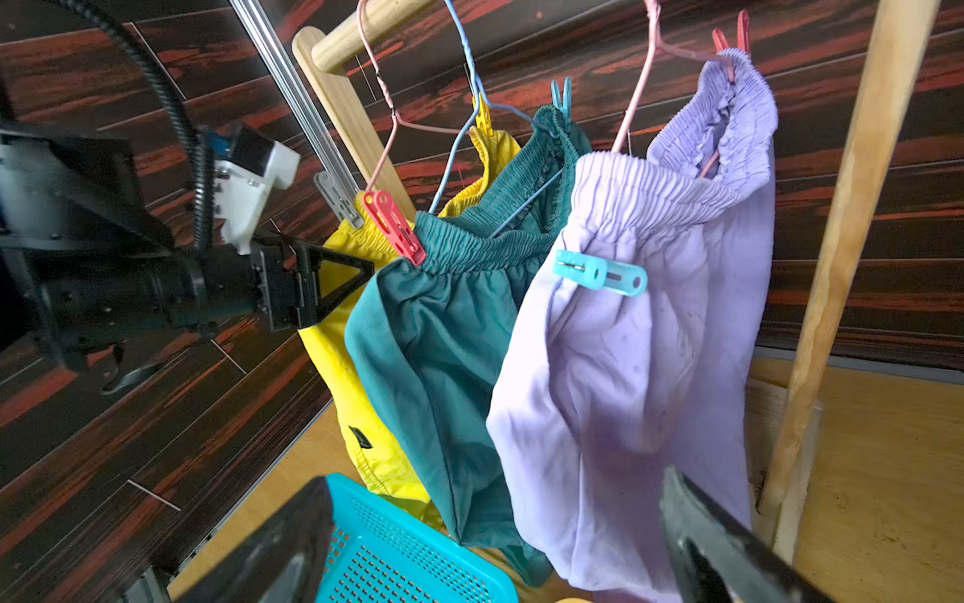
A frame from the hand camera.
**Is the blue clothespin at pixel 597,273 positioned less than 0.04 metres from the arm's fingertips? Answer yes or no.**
No

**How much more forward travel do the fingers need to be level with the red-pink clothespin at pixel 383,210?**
Roughly 16.7 centimetres

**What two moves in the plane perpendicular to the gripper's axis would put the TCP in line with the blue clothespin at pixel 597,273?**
Right by 4.7 centimetres / up by 3.1 centimetres

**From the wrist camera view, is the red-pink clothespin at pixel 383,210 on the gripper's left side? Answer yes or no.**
Yes

